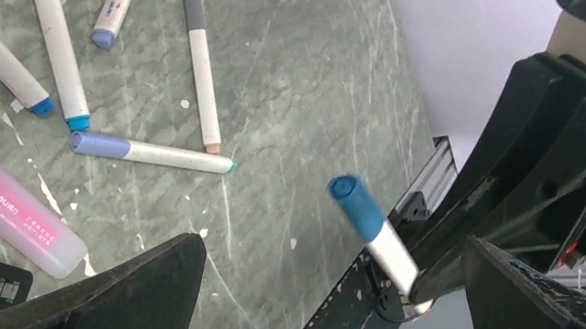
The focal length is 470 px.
In the direction the fingers point, how far is the blue cap at (349, 191) ahead of the jaws in inches?
0.9
Tell me the sideways distance I'd have to cover to line up with the blue cap at (349, 191). [inches]
right by 0.2
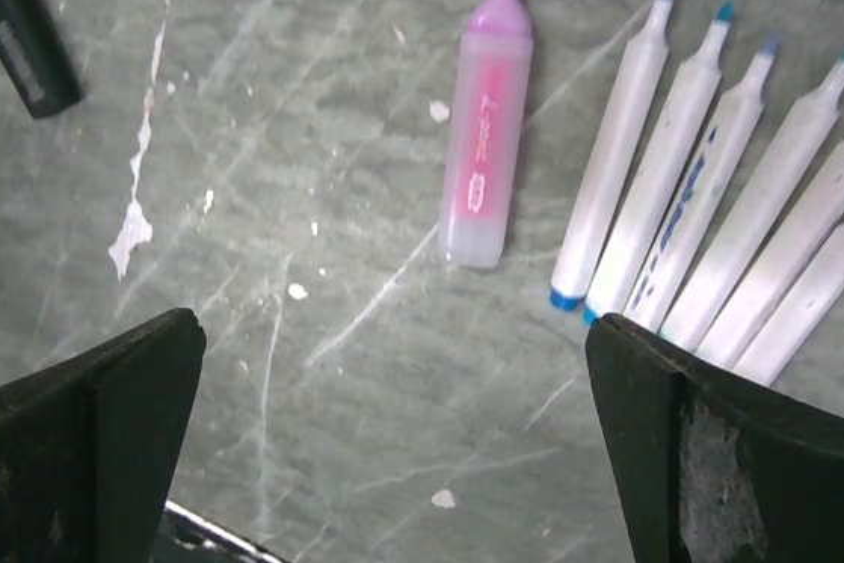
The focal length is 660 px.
In the direction the fingers point, how far is the pink highlighter at (494, 64) ahead of the jaws in inches?
3.9
Tell me the sideways distance I'd have to cover to line up with the pink highlighter at (494, 64). [inches]
right by 1.2
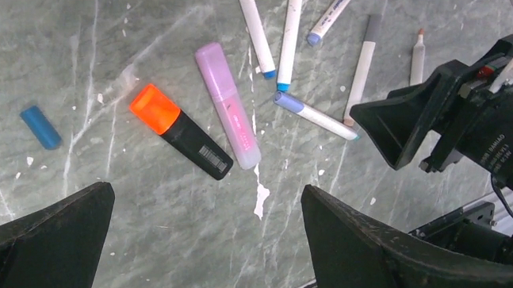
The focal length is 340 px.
In the direction the fingers point, how far is the orange cap at (155, 109) ahead of the jaws in inches?
4.3
Tell me the sideways distance I'd have to cover to line up with the orange cap at (155, 109). [inches]
left by 1.8
